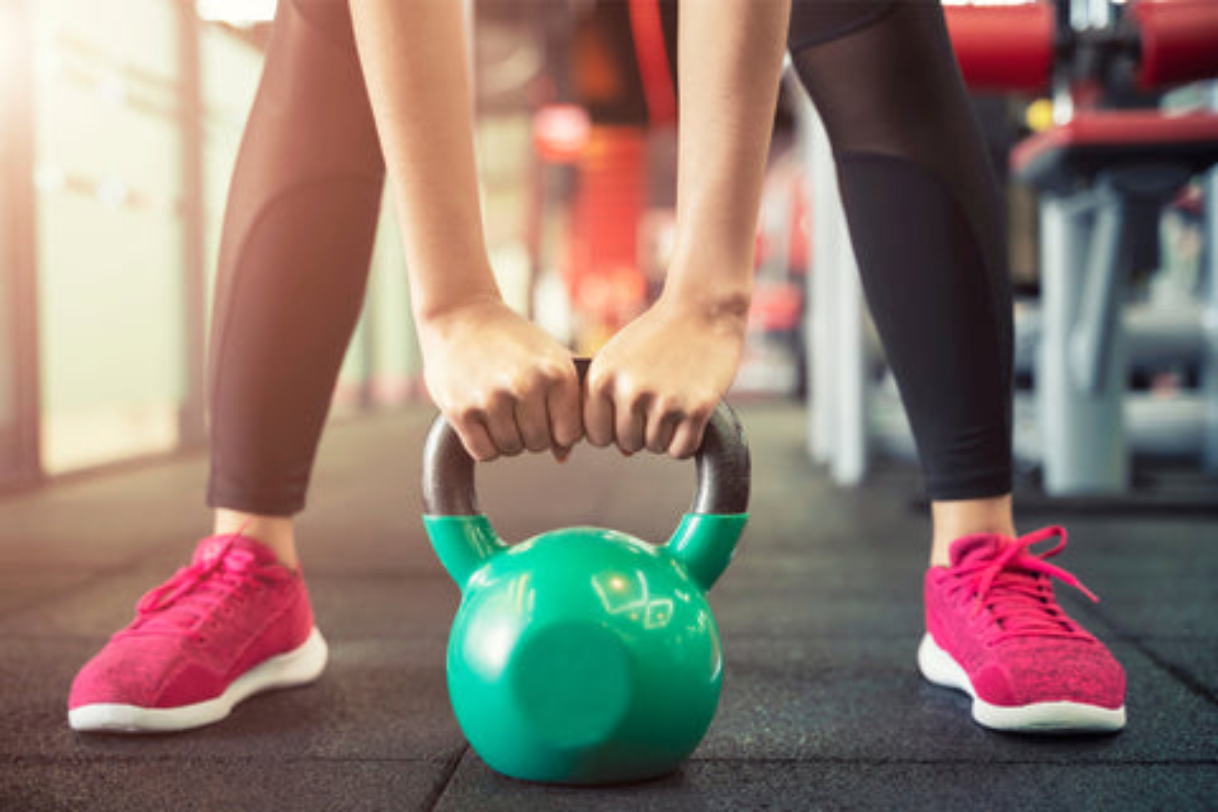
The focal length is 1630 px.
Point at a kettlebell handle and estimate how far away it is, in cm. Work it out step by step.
Pixel: (709, 463)
Endpoints: (425, 470), (747, 463)
Size in pixels = √((747 - 425)² + (470 - 463)²) = 322 px
Physical size ≈ 17.2 cm
Distance = focal length × physical size / size in pixels = 1630 × 17.2 / 322 = 87.1 cm
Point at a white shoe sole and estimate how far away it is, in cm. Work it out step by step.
Pixel: (211, 709)
Endpoints: (74, 729), (326, 658)
Size in pixels = √((326 - 74)² + (729 - 658)²) = 262 px
Physical size ≈ 16.4 cm
Distance = focal length × physical size / size in pixels = 1630 × 16.4 / 262 = 102.0 cm
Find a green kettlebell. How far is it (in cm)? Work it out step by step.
Pixel: (587, 628)
Endpoints: (501, 770), (724, 404)
Size in pixels = √((724 - 501)² + (770 - 404)²) = 429 px
Physical size ≈ 22.2 cm
Distance = focal length × physical size / size in pixels = 1630 × 22.2 / 429 = 84.3 cm
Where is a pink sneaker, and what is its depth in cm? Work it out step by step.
Pixel: (201, 645)
Endpoints: (69, 724), (303, 584)
Size in pixels = √((303 - 69)² + (724 - 584)²) = 273 px
Physical size ≈ 16.8 cm
Distance = focal length × physical size / size in pixels = 1630 × 16.8 / 273 = 100.3 cm
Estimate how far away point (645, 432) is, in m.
0.824
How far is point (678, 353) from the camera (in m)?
0.827
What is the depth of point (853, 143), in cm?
102.1
